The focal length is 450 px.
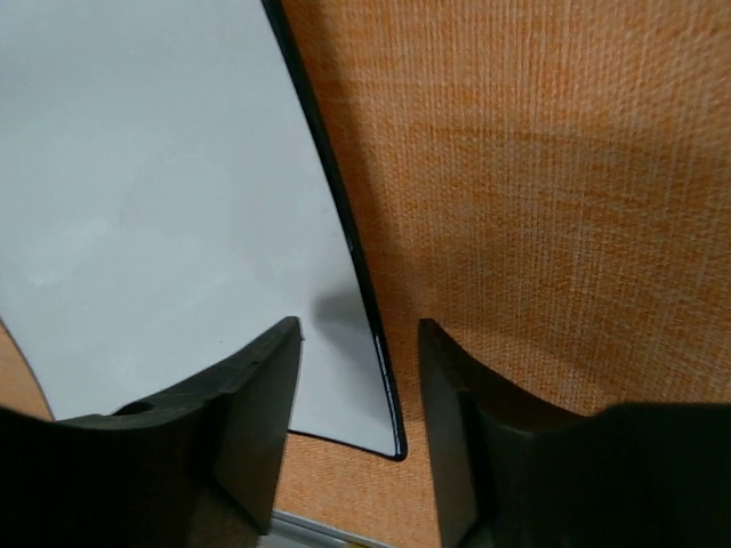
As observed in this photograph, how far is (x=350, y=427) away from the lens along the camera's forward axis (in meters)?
0.189

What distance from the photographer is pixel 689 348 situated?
11.4 centimetres

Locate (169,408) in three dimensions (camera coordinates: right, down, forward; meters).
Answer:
(-0.035, 0.023, 0.075)

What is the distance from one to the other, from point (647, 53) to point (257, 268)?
12.9 cm

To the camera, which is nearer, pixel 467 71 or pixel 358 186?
pixel 467 71

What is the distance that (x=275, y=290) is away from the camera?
16.4 cm

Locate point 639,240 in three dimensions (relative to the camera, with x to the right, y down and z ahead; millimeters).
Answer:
(64, -7, 108)

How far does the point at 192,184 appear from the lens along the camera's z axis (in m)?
0.152

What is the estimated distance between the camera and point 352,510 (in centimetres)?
21.9

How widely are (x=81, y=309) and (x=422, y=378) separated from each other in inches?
6.76

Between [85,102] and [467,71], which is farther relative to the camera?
[85,102]

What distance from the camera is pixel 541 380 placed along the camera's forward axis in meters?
0.139

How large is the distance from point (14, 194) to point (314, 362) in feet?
0.475

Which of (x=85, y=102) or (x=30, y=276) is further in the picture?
(x=30, y=276)

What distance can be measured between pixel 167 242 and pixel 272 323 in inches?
1.97

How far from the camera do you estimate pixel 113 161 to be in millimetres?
158

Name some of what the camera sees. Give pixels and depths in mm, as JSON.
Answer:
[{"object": "plate", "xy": [150, 194], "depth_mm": 160}]

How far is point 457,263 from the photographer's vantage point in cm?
13.4
